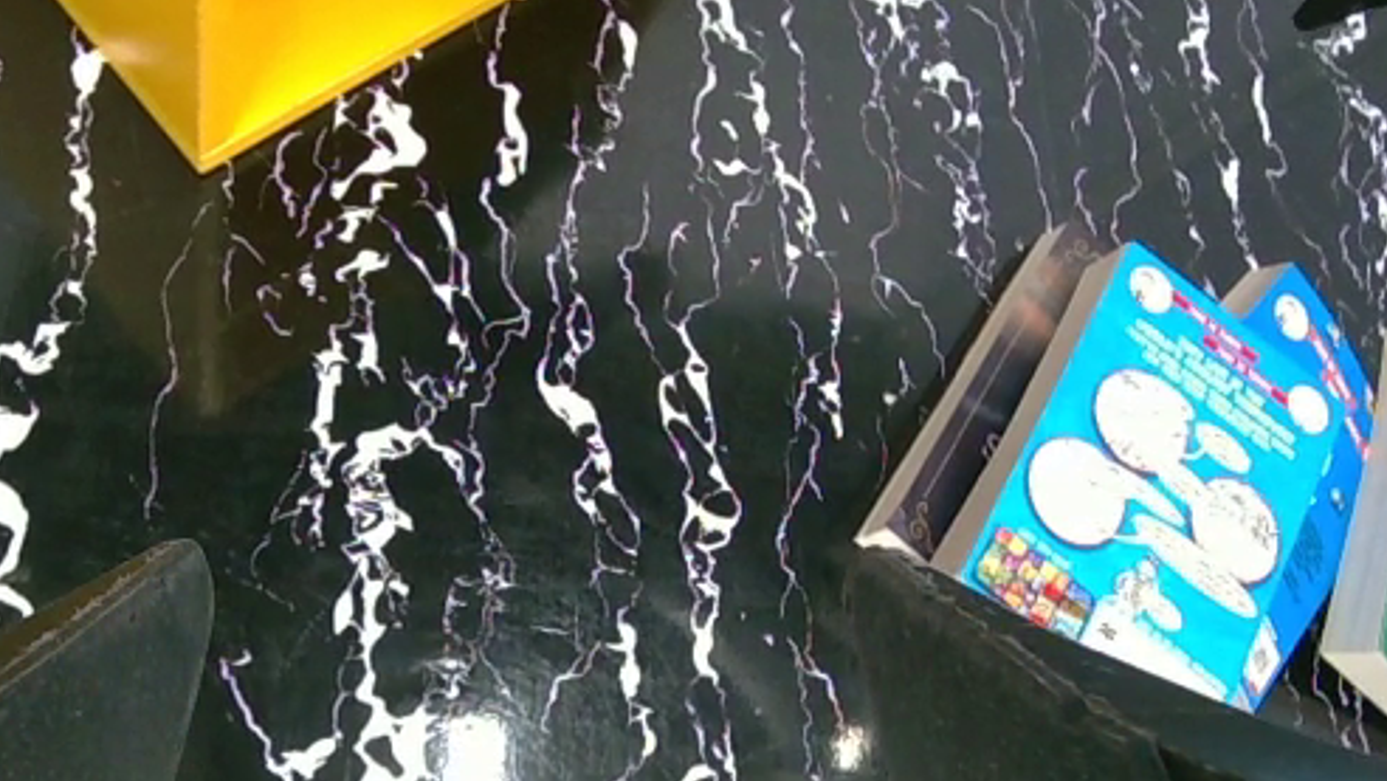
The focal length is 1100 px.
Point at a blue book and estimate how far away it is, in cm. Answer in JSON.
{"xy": [1134, 511], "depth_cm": 45.6}
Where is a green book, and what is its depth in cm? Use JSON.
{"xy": [1385, 638], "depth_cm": 49.7}
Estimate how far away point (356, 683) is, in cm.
40.7
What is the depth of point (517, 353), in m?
0.46
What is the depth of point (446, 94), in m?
0.49
